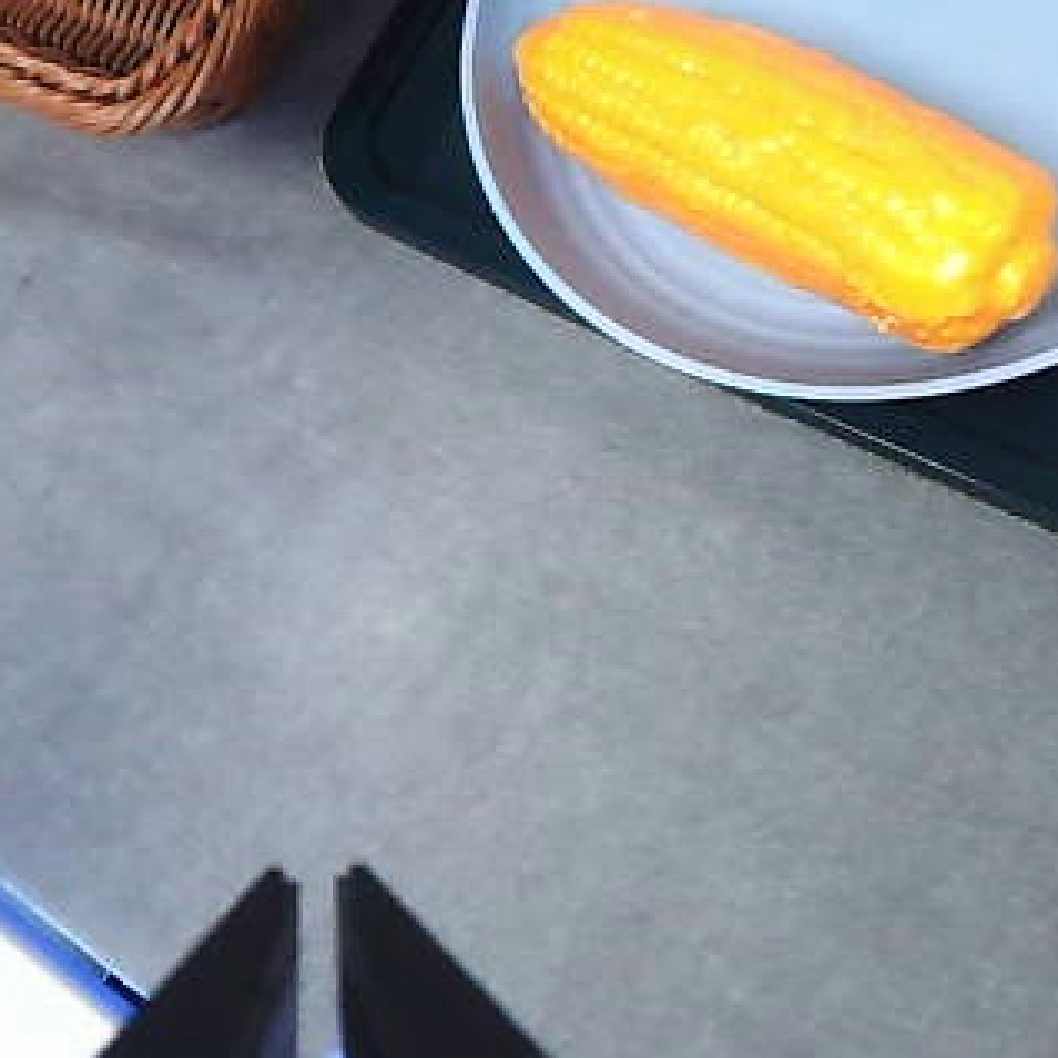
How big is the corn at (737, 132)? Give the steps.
Actual size ≈ 13.3 cm
Edge pixels: (531, 26), (1043, 289)
Apparent size = √((1043 − 531)² + (289 − 26)²) = 576 px
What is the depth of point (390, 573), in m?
0.378
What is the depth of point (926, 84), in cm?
35.1
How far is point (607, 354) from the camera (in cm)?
37.3
